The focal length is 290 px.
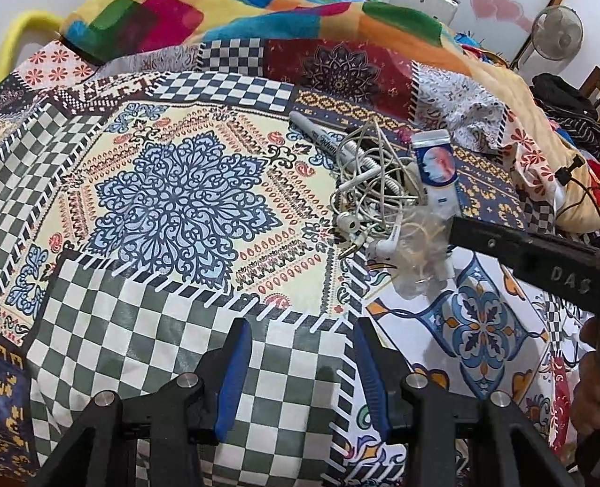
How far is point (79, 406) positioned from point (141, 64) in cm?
47.4

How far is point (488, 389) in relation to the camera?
0.488 feet

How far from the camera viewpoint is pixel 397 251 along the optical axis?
0.18m

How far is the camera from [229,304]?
150 millimetres

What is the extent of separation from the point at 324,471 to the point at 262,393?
0.180 feet

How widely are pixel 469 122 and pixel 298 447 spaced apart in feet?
1.38

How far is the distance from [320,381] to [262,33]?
0.40 meters

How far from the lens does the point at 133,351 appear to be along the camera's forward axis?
0.12m

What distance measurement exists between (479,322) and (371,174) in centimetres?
13.4

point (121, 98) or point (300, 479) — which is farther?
point (121, 98)

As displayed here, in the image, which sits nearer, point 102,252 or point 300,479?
point 300,479

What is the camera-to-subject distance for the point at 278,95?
257mm

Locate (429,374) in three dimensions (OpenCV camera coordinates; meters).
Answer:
(0.079, 0.078, 0.149)

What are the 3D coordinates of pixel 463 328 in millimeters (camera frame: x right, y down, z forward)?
(112, 57, 169)

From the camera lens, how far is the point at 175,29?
34.6 centimetres

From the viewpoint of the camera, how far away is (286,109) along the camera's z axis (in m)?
0.25

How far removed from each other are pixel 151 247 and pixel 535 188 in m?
0.42

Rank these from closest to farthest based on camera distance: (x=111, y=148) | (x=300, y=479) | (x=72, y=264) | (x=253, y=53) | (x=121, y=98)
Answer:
(x=300, y=479)
(x=72, y=264)
(x=111, y=148)
(x=121, y=98)
(x=253, y=53)

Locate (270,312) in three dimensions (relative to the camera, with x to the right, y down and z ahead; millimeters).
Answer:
(-16, 37, 153)

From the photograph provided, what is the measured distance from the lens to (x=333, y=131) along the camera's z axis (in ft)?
0.79

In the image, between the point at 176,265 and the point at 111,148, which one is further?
the point at 111,148

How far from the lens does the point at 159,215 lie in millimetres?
169

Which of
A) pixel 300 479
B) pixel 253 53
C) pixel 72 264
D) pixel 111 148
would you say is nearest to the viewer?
pixel 300 479
